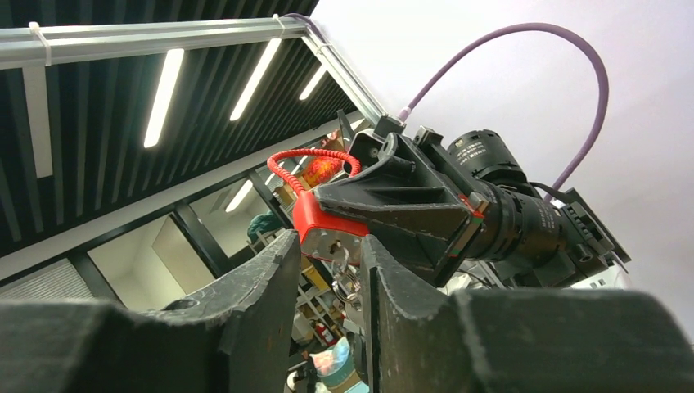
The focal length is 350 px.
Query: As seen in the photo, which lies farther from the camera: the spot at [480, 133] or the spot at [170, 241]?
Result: The spot at [170, 241].
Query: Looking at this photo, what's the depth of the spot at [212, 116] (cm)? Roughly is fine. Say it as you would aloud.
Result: Three hundred seventy centimetres.
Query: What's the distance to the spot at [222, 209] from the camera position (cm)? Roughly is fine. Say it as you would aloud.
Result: Four hundred eighty-six centimetres.
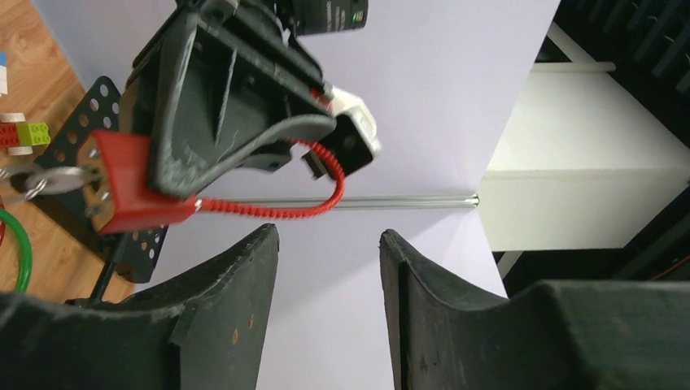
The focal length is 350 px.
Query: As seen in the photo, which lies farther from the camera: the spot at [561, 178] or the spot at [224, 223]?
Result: The spot at [561, 178].
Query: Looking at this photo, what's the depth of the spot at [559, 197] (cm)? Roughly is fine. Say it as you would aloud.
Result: One hundred forty-seven centimetres.
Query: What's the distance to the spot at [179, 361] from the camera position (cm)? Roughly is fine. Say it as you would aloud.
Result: Six centimetres.
